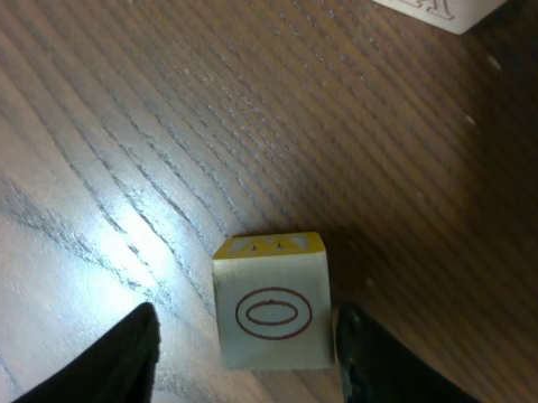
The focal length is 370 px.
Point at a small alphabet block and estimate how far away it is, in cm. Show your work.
Location: (270, 273)
Edge pixels: (216, 307), (330, 299)
Size in the image = √((330 − 216)² + (307 − 299)²) = 114 px
Actual size ≈ 2.9 cm
Depth = focal length × actual size ÷ size in the image = 370 × 2.9 ÷ 114 = 9.4 cm
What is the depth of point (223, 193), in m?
0.12
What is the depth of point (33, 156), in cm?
13.0
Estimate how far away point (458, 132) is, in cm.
11.0
